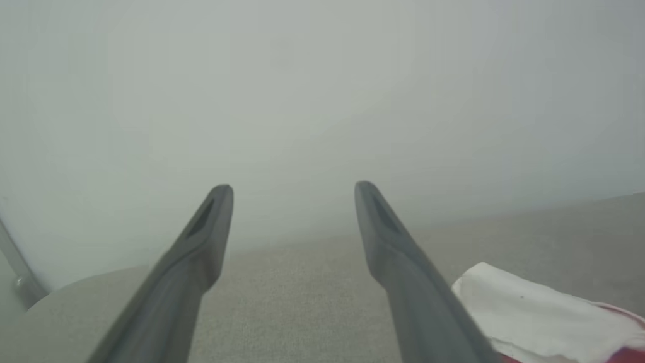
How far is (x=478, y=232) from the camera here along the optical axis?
0.44 meters

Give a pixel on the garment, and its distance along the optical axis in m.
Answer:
(557, 324), 0.209 m

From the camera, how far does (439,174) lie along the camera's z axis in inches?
25.18

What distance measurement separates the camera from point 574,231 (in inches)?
16.24

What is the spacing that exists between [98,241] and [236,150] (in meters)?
0.39

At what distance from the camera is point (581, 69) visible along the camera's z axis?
0.57 m

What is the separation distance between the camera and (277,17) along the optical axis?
0.51 meters

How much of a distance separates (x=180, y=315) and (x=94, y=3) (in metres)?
0.63

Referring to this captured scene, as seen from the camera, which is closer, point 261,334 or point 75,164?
point 261,334

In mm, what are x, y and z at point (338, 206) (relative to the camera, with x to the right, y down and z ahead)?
(34, 52, 653)

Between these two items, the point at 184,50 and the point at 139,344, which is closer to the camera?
the point at 139,344

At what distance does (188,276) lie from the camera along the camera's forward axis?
0.08 m

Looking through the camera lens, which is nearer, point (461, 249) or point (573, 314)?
point (573, 314)

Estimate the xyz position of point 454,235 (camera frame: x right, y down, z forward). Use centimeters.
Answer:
(18.3, 7.4, 43.7)

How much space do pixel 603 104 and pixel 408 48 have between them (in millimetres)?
418

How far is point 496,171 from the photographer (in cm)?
64.5

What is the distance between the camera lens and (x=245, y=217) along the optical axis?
651 mm

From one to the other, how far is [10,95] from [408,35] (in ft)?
2.42
